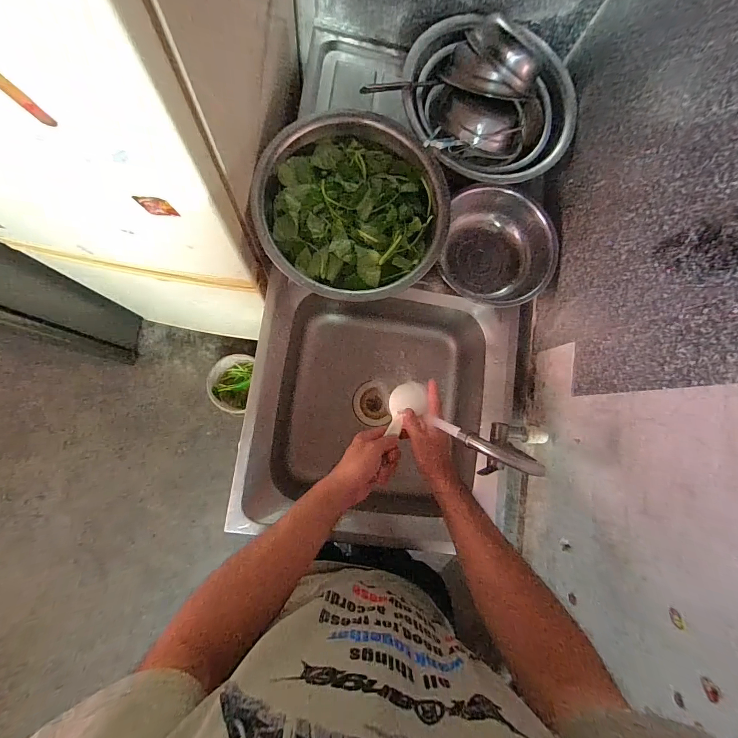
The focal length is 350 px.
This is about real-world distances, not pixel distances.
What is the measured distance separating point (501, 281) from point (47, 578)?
186.4cm

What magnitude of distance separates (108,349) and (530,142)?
61.17 inches

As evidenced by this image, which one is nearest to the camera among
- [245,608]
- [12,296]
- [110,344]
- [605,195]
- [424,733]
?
[424,733]

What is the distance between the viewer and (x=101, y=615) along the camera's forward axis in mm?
1286

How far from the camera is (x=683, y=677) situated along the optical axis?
0.353 metres

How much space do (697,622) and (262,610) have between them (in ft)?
1.457

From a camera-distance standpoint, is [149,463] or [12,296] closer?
[12,296]

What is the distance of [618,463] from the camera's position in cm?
46.6

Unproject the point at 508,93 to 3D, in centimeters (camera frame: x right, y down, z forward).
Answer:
(25.5, -50.5, 64.0)

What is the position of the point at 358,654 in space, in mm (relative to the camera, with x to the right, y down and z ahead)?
(-9, 249, 305)

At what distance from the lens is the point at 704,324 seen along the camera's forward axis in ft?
1.262

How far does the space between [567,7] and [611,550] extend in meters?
0.946

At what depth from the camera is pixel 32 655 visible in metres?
1.264

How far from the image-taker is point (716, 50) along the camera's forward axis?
1.386 ft

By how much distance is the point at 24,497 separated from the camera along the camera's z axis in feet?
4.345

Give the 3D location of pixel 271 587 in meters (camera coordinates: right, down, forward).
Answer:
(-0.109, 0.245, 0.392)

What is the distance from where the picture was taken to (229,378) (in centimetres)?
134.6

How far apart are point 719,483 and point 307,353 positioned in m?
0.699

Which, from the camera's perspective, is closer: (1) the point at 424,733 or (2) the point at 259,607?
(1) the point at 424,733

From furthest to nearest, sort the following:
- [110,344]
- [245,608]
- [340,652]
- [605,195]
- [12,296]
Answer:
[110,344] > [12,296] > [605,195] > [245,608] > [340,652]

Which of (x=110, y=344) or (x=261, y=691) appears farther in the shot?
(x=110, y=344)

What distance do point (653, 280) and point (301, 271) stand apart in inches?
20.10

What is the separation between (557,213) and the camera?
0.701m
